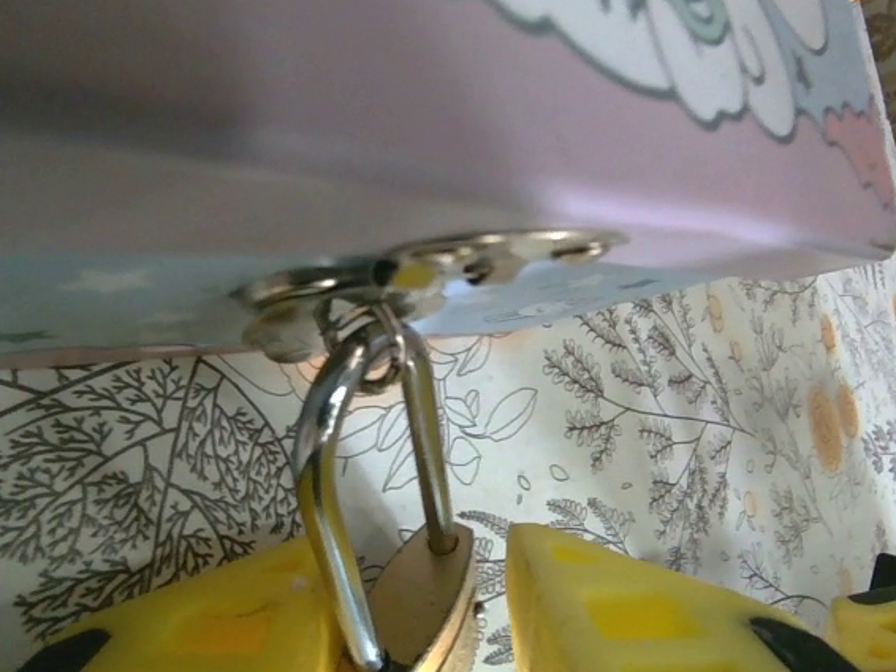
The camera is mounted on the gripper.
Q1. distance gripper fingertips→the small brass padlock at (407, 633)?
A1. roughly 13 millimeters

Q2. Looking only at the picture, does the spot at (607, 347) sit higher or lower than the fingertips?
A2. higher

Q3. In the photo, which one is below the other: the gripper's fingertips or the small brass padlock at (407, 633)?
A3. the small brass padlock at (407, 633)

